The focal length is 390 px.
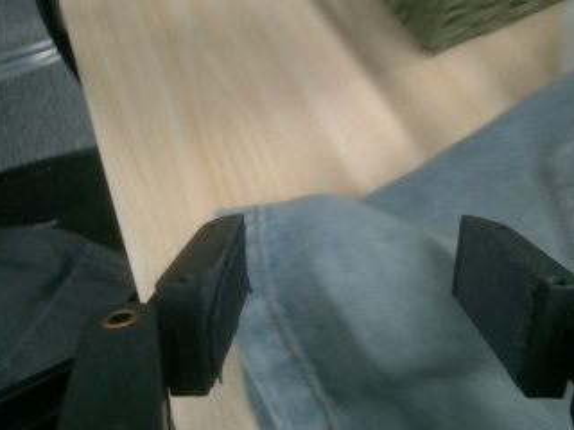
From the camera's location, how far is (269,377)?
0.495ft

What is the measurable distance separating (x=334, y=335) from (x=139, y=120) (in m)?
0.150

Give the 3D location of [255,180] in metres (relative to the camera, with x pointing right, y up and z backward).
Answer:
(-0.015, 0.017, -0.191)

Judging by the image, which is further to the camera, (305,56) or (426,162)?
(305,56)

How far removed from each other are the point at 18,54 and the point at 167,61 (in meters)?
1.153

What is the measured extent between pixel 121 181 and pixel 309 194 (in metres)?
0.094

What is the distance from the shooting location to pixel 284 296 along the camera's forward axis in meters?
0.162

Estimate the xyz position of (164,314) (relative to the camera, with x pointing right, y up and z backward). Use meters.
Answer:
(-0.022, -0.018, -0.071)

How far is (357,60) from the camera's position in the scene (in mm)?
215

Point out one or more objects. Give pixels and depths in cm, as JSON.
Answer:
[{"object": "jeans", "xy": [402, 303], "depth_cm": 15.2}]

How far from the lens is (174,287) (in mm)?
71

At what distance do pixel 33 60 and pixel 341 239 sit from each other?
48.88 inches

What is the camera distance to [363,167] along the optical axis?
187 millimetres

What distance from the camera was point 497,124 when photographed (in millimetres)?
188

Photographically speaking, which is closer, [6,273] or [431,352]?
[431,352]

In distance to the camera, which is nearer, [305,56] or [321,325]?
[321,325]

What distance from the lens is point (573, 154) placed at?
17.7 cm

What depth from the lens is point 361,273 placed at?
0.523 feet
